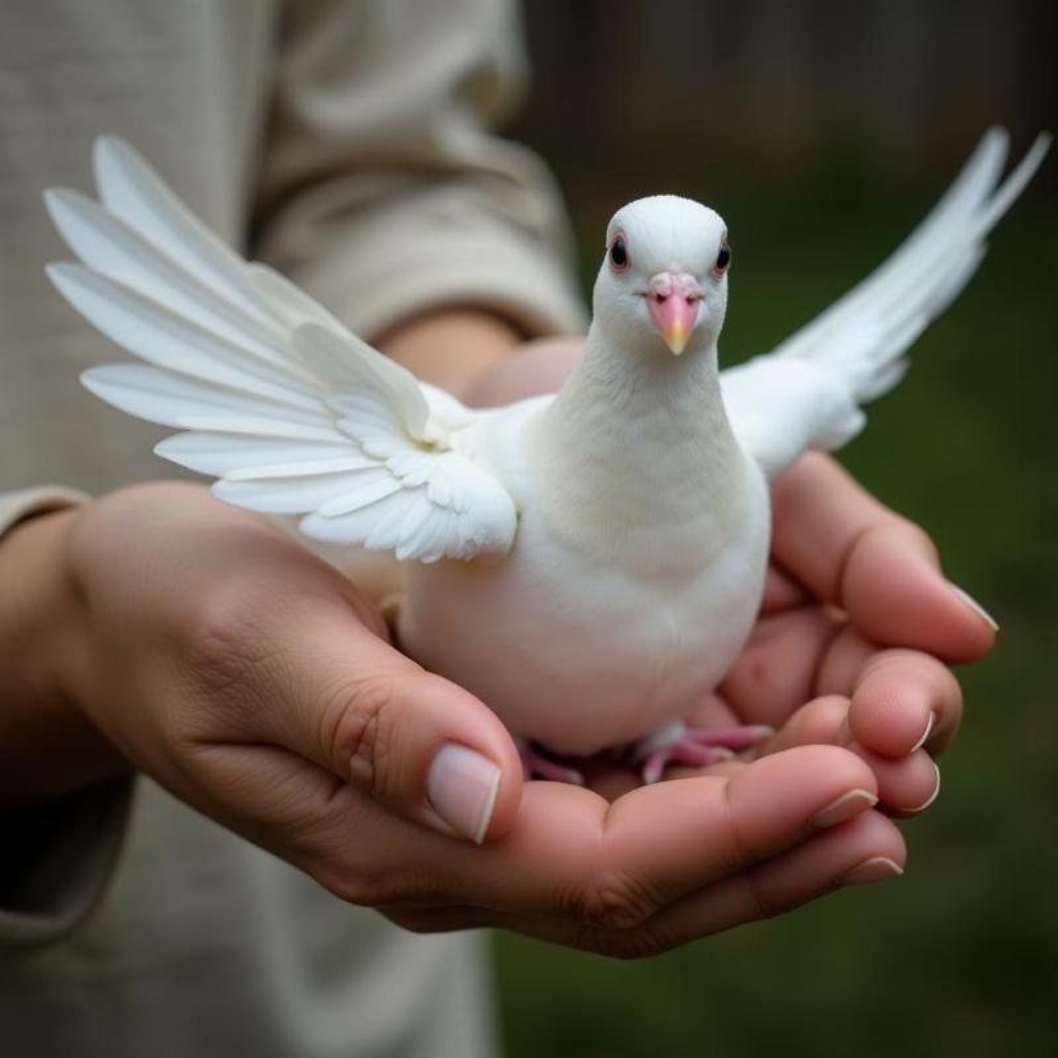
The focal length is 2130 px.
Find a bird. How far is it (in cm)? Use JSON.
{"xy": [537, 486], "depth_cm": 42.4}
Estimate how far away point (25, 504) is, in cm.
44.3
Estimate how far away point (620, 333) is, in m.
0.41
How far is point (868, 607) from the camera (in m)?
0.46
